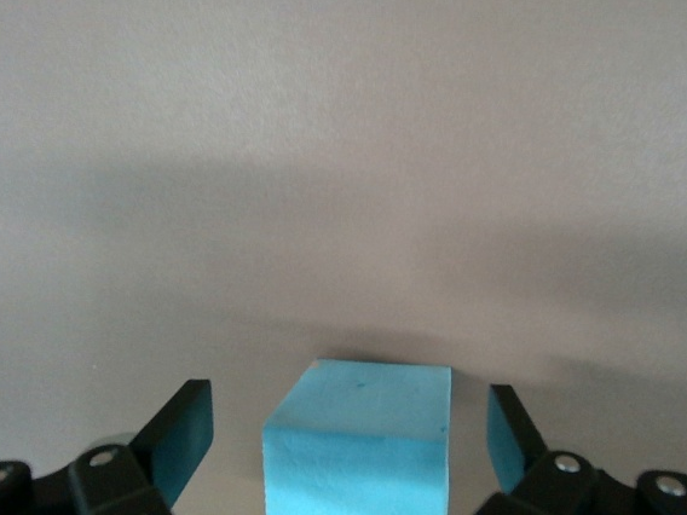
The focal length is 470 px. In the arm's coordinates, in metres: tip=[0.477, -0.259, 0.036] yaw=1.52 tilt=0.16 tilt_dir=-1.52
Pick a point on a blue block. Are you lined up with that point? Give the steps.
Blue block: pixel (356, 441)
Spot straight below the gripper: (350, 407)
Gap right in the picture ≈ 0.005 m
Gap up in the picture ≈ -0.004 m
Picture right, in the arm's axes = (cos(yaw), sin(yaw)) = (cos(1.52), sin(1.52)) = (0.051, 0.999)
Picture up, in the arm's axes = (-sin(yaw), cos(yaw)) = (-0.999, 0.051)
Move = gap right × picture right + gap up × picture up = 0.005 × (0.051, 0.999) + (-0.004) × (-0.999, 0.051) = (0.004, 0.005) m
Goal = tip + move = (0.477, -0.259) + (0.004, 0.005) = (0.481, -0.254) m
Distance to move = √(0.004² + 0.005²) = 0.006 m
Lined up (within 0.02 m)? 0.006 < 0.02, so yes
